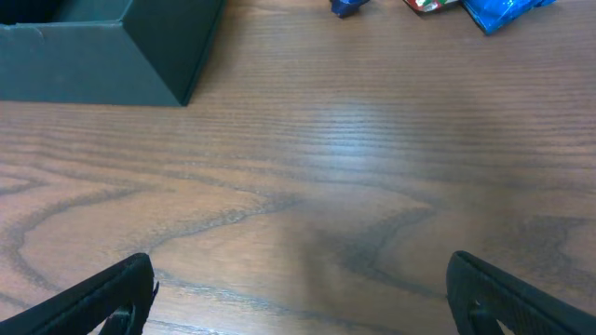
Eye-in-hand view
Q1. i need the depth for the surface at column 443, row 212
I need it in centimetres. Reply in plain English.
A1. 17.6 cm.

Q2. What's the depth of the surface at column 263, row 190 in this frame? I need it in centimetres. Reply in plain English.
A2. The surface at column 263, row 190 sits about 19.8 cm away.

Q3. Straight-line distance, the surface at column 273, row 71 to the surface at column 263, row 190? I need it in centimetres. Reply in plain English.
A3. Close to 10.4 cm.

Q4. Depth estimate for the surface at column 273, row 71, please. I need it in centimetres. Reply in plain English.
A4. Estimated at 24.4 cm.

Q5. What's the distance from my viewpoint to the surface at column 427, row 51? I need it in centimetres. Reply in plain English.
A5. Looks like 23.2 cm.

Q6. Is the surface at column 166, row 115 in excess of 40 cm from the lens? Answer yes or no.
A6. No

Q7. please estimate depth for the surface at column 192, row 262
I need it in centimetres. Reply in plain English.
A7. 18.3 cm.

